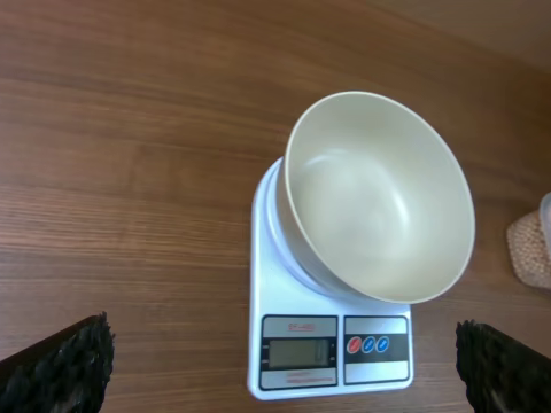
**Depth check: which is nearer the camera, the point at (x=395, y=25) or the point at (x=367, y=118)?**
Of the point at (x=395, y=25) and the point at (x=367, y=118), the one in front from the camera's view is the point at (x=367, y=118).

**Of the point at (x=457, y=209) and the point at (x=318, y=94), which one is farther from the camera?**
Of the point at (x=318, y=94) and the point at (x=457, y=209), the one sitting further away is the point at (x=318, y=94).

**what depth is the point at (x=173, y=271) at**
The point at (x=173, y=271) is at a depth of 29.9 cm.

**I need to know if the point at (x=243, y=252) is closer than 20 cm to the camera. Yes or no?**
No.

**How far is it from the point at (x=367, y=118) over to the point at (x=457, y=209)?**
As the crow flies, the point at (x=367, y=118) to the point at (x=457, y=209) is 10.7 cm.

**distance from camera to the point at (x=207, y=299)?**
The point at (x=207, y=299) appears at a camera distance of 30.0 cm.

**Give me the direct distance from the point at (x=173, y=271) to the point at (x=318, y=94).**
Measured in 3D, the distance from the point at (x=173, y=271) to the point at (x=318, y=94) is 25.2 cm.

